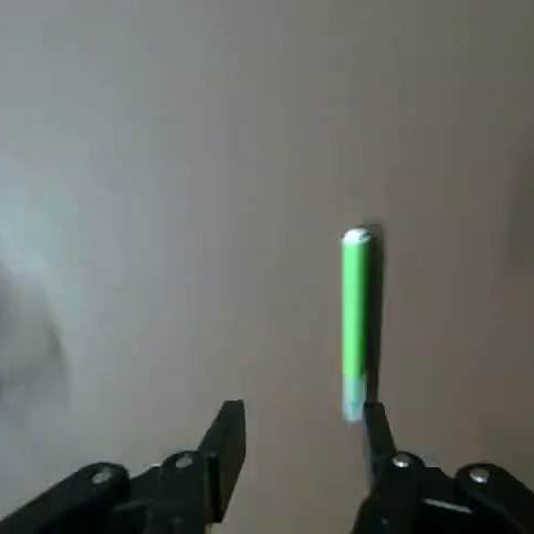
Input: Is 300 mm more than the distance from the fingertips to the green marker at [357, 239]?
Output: yes
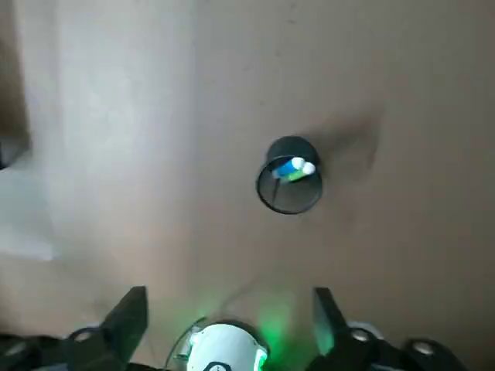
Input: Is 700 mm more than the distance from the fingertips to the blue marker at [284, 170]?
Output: yes
